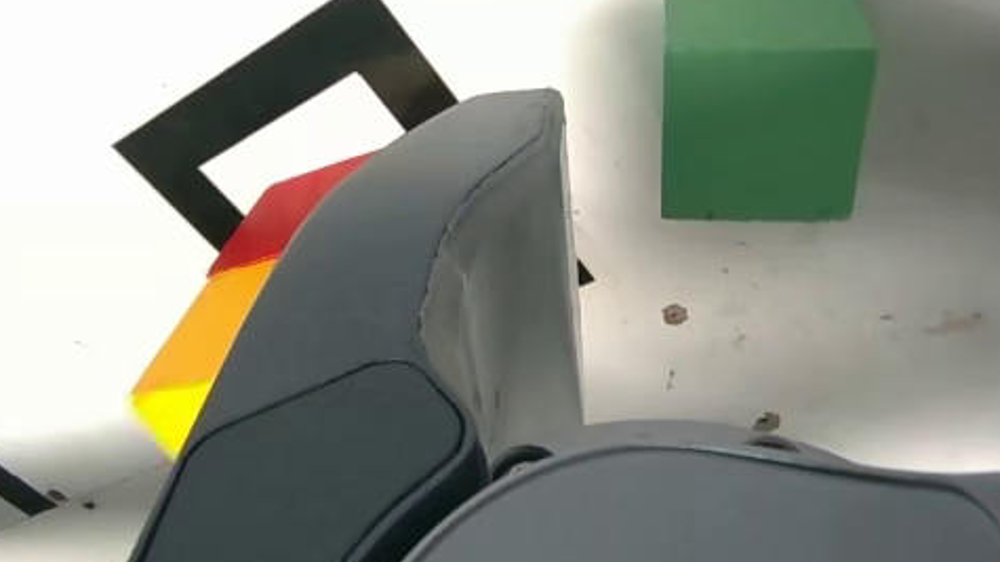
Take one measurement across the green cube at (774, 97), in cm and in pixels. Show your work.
True size ≈ 3.9 cm
Endpoints: (663, 95), (867, 99)
Size in the image = sqrt((867 - 663)^2 + (99 - 95)^2) = 204 px
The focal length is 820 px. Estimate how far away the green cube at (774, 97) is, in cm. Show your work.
Distance = focal length * true size / size in the image = 820 * 3.9 / 204 = 15.7 cm
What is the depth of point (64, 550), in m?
0.363
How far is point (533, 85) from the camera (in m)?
0.209
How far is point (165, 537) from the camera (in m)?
0.064
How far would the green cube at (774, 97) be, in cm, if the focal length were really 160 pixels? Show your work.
Distance = focal length * true size / size in the image = 160 * 3.9 / 204 = 3.1 cm
